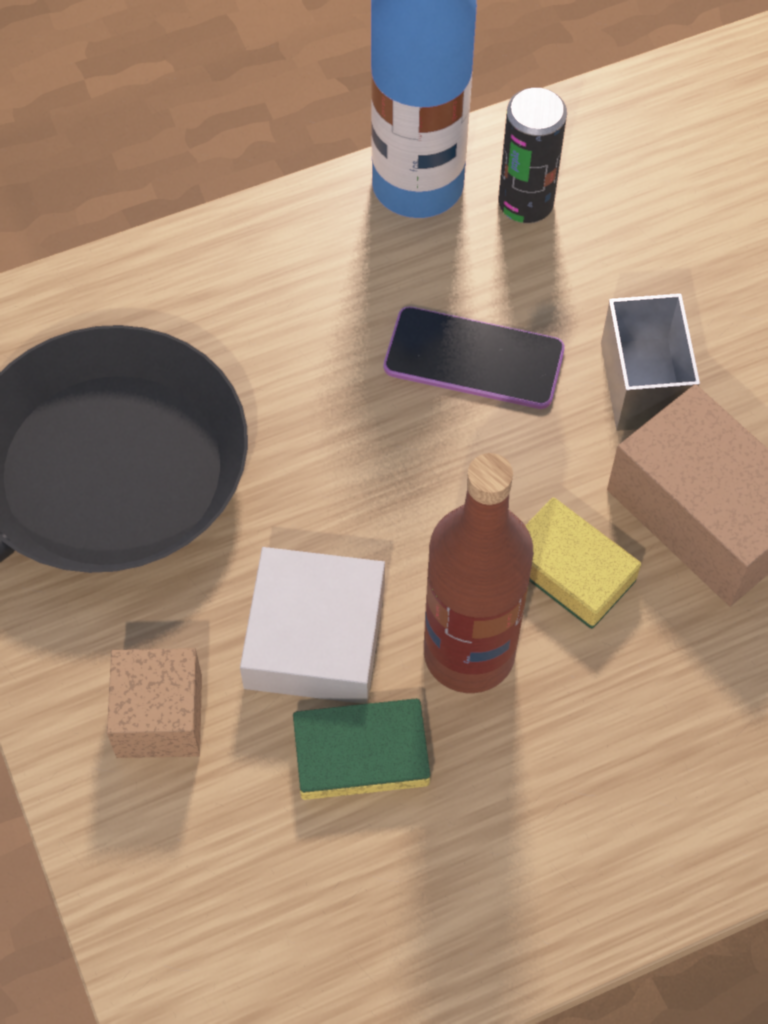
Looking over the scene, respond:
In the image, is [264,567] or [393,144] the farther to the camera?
[393,144]

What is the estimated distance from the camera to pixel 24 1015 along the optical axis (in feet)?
7.12

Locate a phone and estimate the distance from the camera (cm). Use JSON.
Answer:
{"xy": [474, 357], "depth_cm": 154.7}

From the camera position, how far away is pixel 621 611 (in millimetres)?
1442

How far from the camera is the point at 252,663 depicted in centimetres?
137.0

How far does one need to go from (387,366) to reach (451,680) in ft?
1.01

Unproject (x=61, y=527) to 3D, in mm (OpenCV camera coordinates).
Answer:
(-273, 13, 1472)

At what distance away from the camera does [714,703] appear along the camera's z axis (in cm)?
140.5

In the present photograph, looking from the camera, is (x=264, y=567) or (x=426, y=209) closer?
(x=264, y=567)

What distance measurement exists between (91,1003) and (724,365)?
766 millimetres

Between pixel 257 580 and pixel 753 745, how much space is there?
1.372 feet

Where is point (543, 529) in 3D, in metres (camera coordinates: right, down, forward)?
(0.132, 0.014, 1.439)

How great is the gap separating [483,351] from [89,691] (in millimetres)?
459

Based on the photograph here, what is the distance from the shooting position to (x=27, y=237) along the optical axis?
107.17 inches

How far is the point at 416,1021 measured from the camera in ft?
4.22

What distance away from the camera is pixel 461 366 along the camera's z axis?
154.3 centimetres

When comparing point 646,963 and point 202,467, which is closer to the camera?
point 646,963

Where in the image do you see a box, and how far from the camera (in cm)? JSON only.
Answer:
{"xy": [155, 703], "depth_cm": 134.1}

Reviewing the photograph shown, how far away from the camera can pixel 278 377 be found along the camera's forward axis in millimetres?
1547
